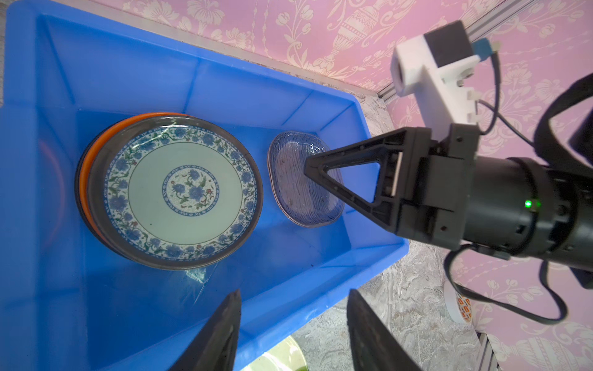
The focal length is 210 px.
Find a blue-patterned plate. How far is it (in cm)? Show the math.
Position in the image: (176, 196)
Edges: (175, 116), (175, 268)
Size in pixels = 268 - 116 = 152 px
True size ≈ 14.6 cm
Distance from the camera = focal length × true size / size in pixels = 210 × 14.6 / 152 = 20.2 cm
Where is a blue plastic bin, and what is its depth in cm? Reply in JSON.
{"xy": [95, 311], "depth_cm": 16.5}
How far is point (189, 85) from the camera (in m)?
0.213
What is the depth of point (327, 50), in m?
0.458
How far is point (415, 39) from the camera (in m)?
0.154
